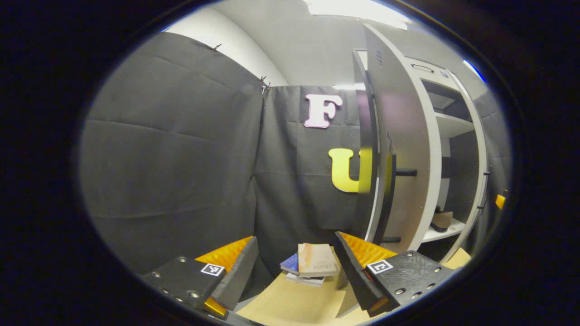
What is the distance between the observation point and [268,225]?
3.089 feet

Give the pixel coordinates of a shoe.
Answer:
(442,220)

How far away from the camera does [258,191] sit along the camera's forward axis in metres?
0.973

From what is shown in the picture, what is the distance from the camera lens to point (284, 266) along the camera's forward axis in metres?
0.583

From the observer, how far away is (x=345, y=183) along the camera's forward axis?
2.920 feet

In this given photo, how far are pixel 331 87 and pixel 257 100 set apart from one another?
0.649m

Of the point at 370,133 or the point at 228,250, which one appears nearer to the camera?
the point at 228,250

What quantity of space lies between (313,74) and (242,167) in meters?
2.381

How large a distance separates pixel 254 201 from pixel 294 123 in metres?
0.695

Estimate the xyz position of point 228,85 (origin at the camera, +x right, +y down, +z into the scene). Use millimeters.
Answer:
(-389, -568, 713)

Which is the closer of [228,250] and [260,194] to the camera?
[228,250]

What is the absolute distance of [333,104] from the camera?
102.1cm

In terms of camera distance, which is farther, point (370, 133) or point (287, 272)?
point (287, 272)

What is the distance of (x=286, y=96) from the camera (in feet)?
3.488

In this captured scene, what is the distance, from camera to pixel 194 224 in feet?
1.706

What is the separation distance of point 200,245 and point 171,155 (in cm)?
51.0

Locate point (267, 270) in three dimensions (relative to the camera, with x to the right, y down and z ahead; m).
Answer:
(-0.199, 1.009, 0.908)

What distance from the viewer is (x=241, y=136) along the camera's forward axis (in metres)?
0.864
